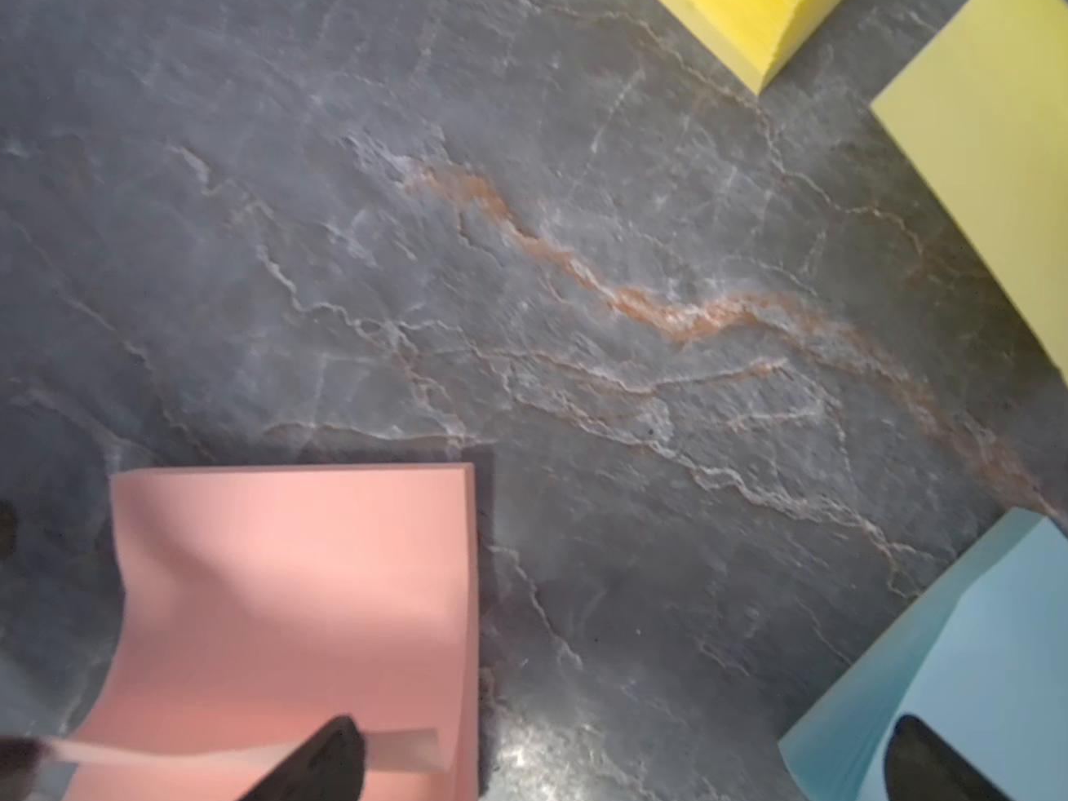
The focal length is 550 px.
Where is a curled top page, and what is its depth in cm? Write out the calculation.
Pixel: (300, 578)
Endpoints: (105, 682), (477, 675)
Size in the image = √((477 - 105)² + (682 - 675)²) = 372 px
Physical size ≈ 8.1 cm
Depth = focal length × physical size / size in the image = 550 × 8.1 / 372 = 12.0 cm
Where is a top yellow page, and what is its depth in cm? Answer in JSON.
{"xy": [1040, 139], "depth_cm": 12.4}
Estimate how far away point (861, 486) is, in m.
0.130
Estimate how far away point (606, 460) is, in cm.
13.0
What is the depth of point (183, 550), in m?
0.125
